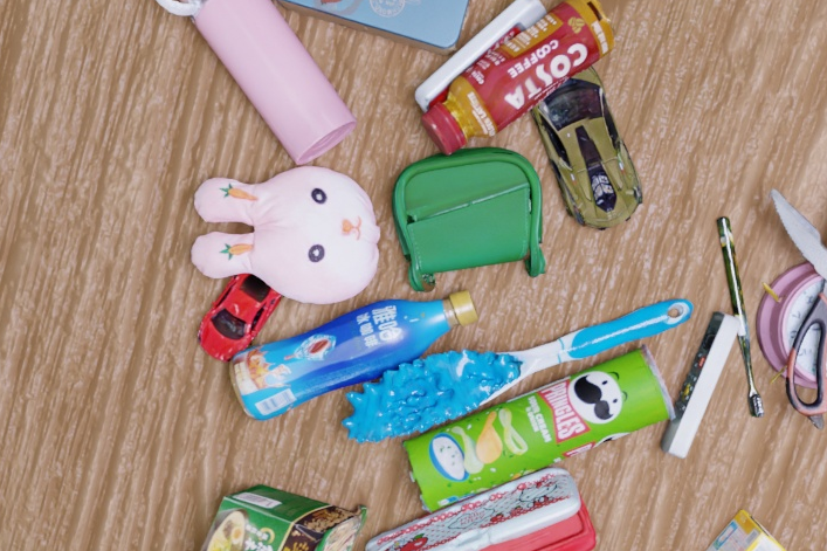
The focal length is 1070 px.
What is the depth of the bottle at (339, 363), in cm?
94.4
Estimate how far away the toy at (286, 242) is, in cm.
92.7
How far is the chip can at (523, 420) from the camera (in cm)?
95.1
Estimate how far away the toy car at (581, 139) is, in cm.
94.3
